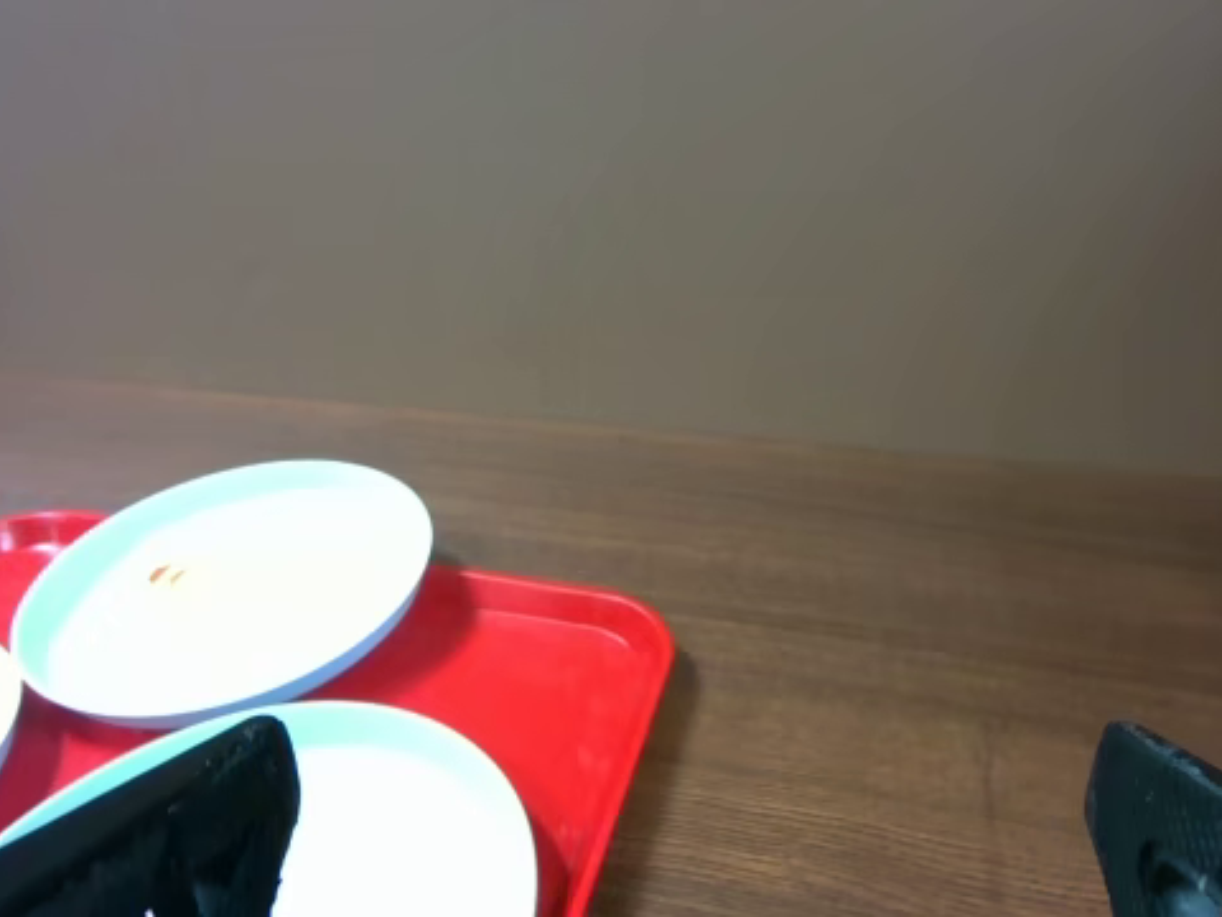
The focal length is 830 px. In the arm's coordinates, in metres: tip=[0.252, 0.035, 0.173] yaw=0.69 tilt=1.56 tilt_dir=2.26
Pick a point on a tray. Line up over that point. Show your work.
Tray: pixel (574, 668)
Spot straight below the gripper: below the image
Offset right in the image ~ -0.050 m
Offset up in the image ~ 0.230 m
Image right, in the arm's axes = (cos(yaw), sin(yaw)) = (cos(0.69), sin(0.69)) = (0.771, 0.637)
Image up, in the arm's axes = (-sin(yaw), cos(yaw)) = (-0.637, 0.771)
Move = offset right * image right + offset up * image up = -0.050 * (0.771, 0.637) + 0.230 * (-0.637, 0.771) = (-0.185, 0.145) m
Target = tip + move = (0.252, 0.035) + (-0.185, 0.145) = (0.067, 0.180) m
Length of the move = sqrt((-0.185)**2 + 0.145**2) = 0.235 m
Lined up to begin with (within 0.02 m)? 0.235 >= 0.02, so no
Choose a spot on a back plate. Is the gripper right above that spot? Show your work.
Back plate: pixel (225, 587)
Spot straight below the gripper: below the image
Offset right in the image ~ -0.234 m
Offset up in the image ~ 0.277 m
Image right, in the arm's axes = (cos(yaw), sin(yaw)) = (cos(0.69), sin(0.69)) = (0.771, 0.637)
Image up, in the arm's axes = (-sin(yaw), cos(yaw)) = (-0.637, 0.771)
Move = offset right * image right + offset up * image up = -0.234 * (0.771, 0.637) + 0.277 * (-0.637, 0.771) = (-0.357, 0.065) m
Target = tip + move = (0.252, 0.035) + (-0.357, 0.065) = (-0.105, 0.100) m
Length of the move = sqrt((-0.357)**2 + 0.065**2) = 0.363 m
Lined up (within 0.02 m)? 0.363 >= 0.02, so no
